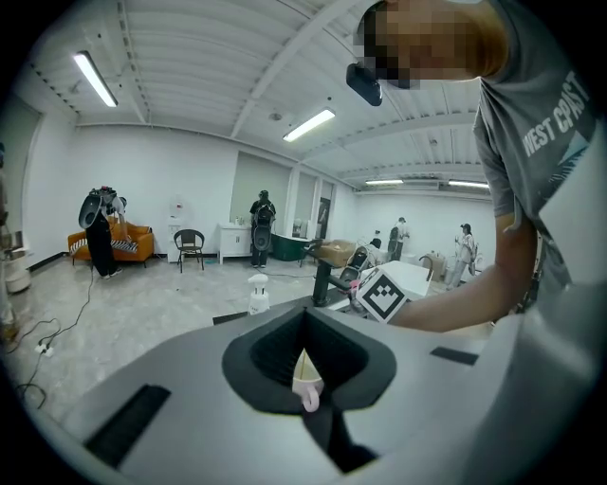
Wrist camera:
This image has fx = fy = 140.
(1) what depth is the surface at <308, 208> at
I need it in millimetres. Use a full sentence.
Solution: The camera sees the surface at <308, 208> at a depth of 4522 millimetres.
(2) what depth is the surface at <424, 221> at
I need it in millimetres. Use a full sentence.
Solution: The camera sees the surface at <424, 221> at a depth of 3675 millimetres.
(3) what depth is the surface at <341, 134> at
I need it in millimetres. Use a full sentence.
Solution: The camera sees the surface at <341, 134> at a depth of 2420 millimetres.
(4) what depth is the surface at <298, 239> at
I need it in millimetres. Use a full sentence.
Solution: The camera sees the surface at <298, 239> at a depth of 3640 millimetres.
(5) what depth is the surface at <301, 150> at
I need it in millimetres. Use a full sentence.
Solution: The camera sees the surface at <301, 150> at a depth of 3341 millimetres.
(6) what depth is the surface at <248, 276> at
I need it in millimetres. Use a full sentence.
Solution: The camera sees the surface at <248, 276> at a depth of 2386 millimetres.
